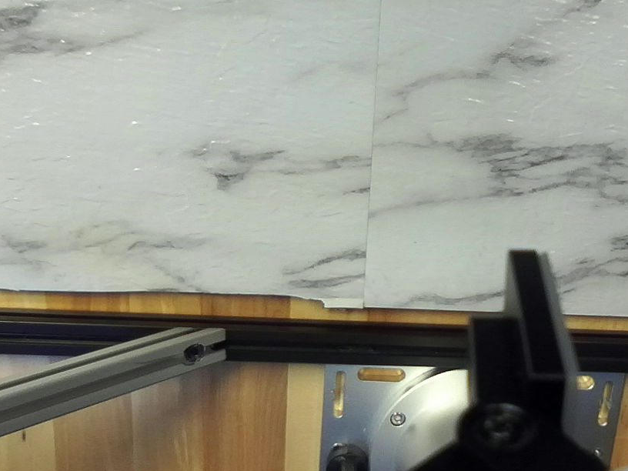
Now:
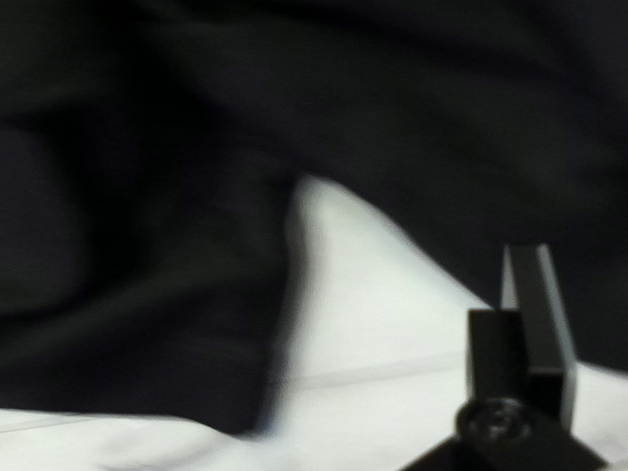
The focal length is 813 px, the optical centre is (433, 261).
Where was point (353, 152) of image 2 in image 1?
out of view
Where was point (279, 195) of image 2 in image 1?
out of view
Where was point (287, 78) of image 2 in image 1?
out of view
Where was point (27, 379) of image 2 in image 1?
out of view
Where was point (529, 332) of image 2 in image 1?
on the gripper
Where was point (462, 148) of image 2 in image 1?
out of view
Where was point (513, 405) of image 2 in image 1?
on the gripper
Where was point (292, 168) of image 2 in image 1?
out of view
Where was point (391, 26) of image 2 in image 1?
out of view
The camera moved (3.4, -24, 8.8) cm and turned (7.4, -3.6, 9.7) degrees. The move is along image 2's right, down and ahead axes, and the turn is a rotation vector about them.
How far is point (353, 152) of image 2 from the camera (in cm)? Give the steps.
In image 1: out of view, so can't triangulate
Depth by eye ≈ 30.1 cm
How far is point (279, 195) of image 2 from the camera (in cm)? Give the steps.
In image 1: out of view, so can't triangulate
Depth by eye ≈ 30.8 cm
